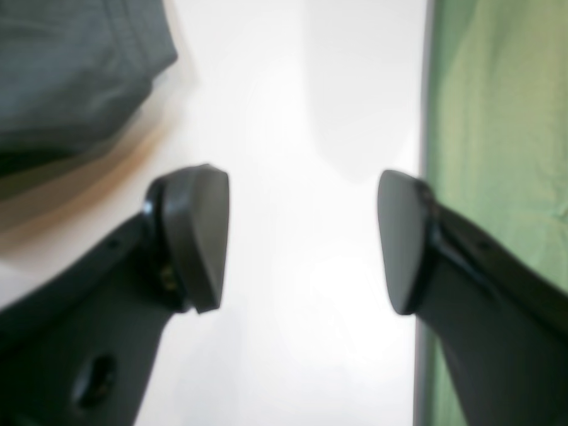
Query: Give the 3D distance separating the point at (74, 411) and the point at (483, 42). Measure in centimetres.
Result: 33
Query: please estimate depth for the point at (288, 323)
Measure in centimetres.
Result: 19
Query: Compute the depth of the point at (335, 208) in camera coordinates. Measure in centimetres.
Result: 21
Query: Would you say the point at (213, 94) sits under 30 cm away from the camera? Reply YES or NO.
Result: YES
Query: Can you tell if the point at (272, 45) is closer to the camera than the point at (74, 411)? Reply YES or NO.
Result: NO
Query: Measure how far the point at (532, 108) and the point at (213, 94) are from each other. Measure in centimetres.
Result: 26
